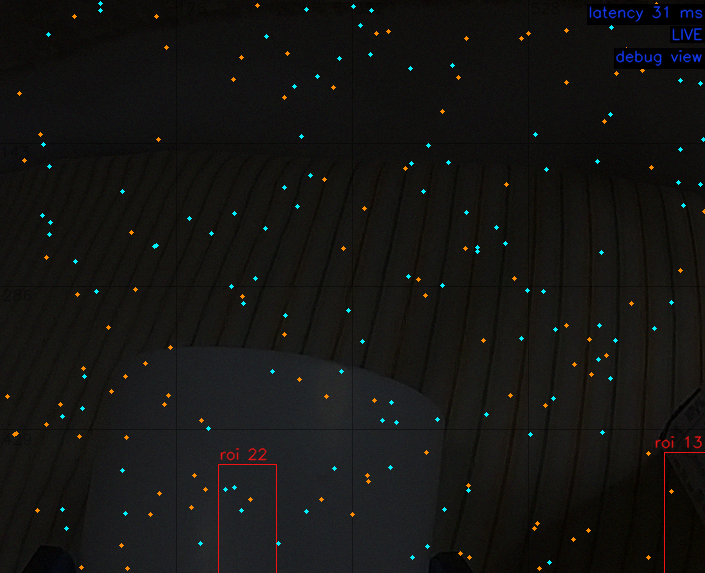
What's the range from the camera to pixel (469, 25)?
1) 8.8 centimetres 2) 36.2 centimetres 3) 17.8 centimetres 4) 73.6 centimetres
3)
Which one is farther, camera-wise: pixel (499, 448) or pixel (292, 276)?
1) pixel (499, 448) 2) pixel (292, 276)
2)
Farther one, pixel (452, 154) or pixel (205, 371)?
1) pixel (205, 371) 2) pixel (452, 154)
2)
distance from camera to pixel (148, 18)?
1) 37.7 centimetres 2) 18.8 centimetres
2)
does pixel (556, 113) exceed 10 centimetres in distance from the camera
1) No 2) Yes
2)
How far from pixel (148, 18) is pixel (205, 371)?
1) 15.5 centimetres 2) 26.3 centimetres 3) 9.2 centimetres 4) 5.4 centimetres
1)
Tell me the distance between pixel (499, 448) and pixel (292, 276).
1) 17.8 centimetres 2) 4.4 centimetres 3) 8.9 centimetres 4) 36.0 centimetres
3)
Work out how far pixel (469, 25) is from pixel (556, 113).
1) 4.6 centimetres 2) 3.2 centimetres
1)
